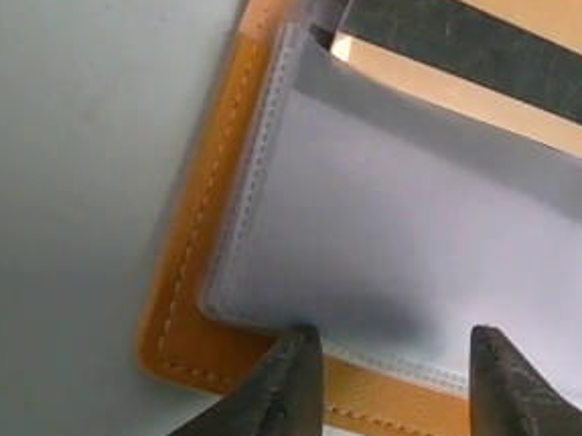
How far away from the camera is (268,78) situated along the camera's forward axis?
14.8 centimetres

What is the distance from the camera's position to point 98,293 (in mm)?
138

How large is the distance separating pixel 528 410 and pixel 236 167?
0.066 m

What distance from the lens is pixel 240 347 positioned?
0.481 feet

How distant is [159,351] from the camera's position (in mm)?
141

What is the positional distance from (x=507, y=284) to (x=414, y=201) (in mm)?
28

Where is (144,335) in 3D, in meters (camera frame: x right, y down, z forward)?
(-0.022, 0.019, 0.141)

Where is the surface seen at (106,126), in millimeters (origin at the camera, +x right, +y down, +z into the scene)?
(-28, -14, 138)

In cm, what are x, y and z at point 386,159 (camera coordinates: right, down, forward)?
(1.7, -1.0, 15.5)

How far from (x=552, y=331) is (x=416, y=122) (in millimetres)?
53

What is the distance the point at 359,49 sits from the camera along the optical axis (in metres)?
0.151

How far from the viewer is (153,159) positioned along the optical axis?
0.466ft

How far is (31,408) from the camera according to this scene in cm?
13.3

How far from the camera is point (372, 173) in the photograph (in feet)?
0.503

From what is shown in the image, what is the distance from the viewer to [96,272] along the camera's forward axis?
137 millimetres

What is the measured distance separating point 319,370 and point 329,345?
1.4cm
